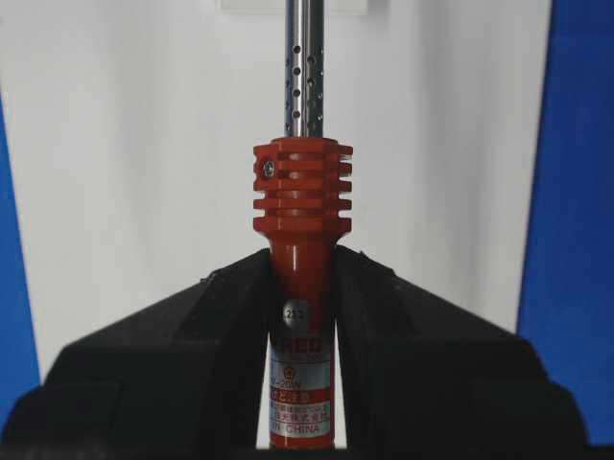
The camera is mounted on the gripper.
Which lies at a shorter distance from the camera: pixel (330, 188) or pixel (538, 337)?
Pixel (330, 188)
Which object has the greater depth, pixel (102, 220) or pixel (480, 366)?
Pixel (102, 220)
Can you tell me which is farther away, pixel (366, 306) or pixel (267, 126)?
Pixel (267, 126)
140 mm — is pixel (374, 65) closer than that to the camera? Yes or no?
No
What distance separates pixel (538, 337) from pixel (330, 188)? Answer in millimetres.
About 220 mm
